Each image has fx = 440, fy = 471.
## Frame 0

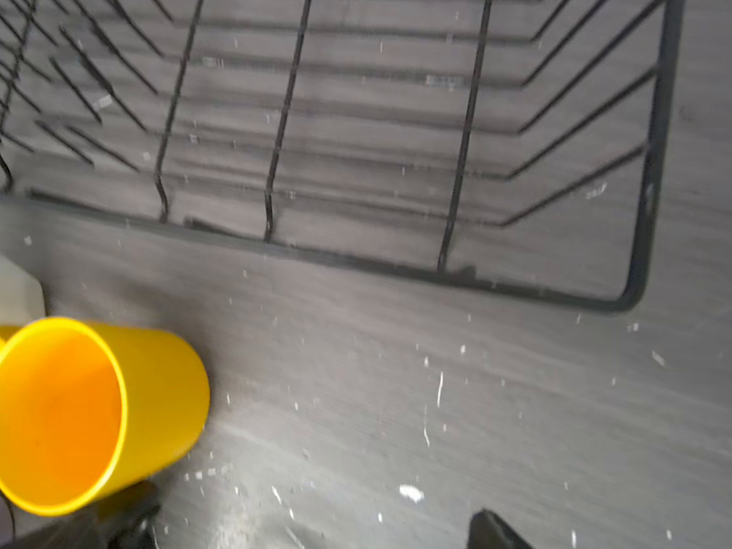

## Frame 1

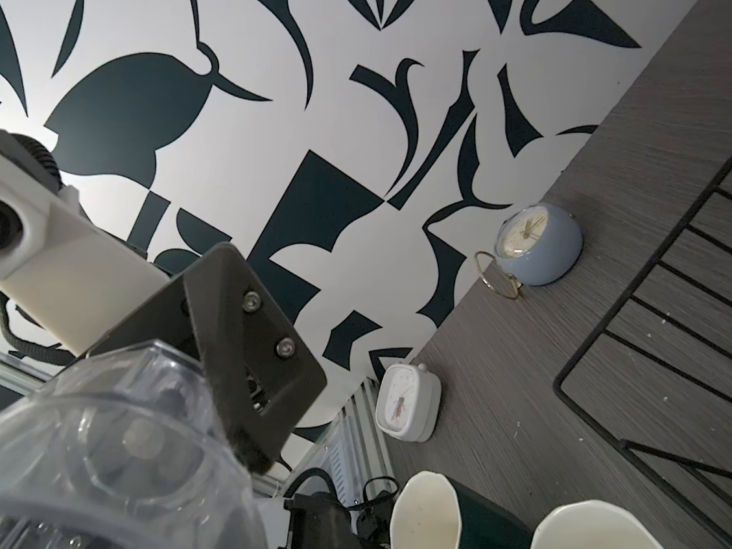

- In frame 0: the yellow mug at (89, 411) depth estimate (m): 0.236
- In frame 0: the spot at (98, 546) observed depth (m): 0.070
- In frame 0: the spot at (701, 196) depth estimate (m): 0.273
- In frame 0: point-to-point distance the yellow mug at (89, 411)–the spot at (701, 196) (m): 0.363
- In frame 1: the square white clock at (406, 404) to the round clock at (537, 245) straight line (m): 0.245
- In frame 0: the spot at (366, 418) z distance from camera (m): 0.262
